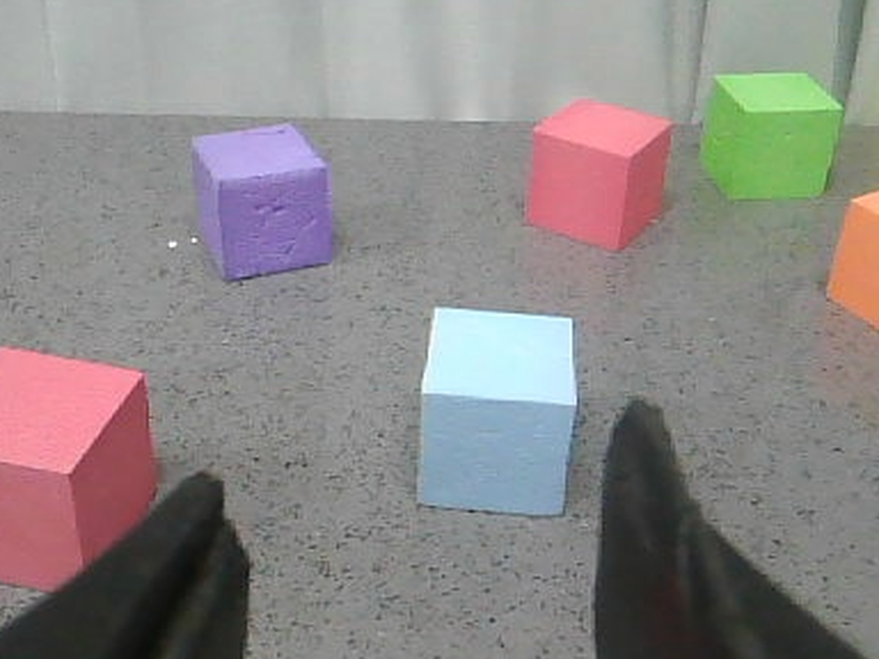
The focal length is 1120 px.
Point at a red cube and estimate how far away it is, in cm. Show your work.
Pixel: (37, 458)
Edges: (10, 583), (52, 356)
Size in the image = sqrt((52 - 10)^2 + (583 - 356)^2) = 231 px
Real size ≈ 8.4 cm
Distance = focal length * real size / size in the image = 1120 * 8.4 / 231 = 40.7 cm
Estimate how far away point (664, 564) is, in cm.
10.2
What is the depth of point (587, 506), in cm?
45.9
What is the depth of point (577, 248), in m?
0.642
